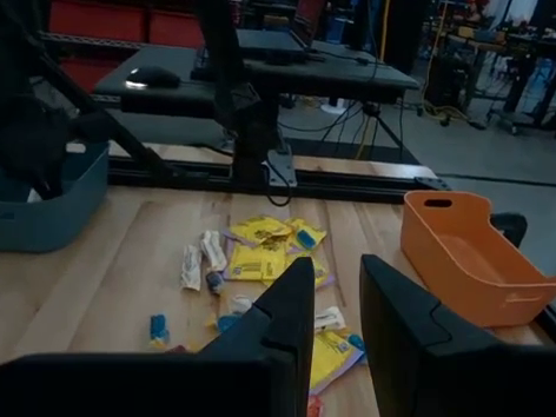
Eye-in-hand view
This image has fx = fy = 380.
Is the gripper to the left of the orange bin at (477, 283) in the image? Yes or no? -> Yes.
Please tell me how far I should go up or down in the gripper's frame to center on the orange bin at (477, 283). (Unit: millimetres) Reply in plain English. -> Approximately 161 mm down.
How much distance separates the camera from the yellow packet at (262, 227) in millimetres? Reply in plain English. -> I'd estimate 542 mm.
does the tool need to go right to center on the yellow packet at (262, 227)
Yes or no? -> No.
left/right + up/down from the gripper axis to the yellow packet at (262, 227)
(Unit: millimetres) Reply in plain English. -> The gripper should go 52 mm left and 163 mm down.
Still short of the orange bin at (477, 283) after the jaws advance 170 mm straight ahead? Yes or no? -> Yes.
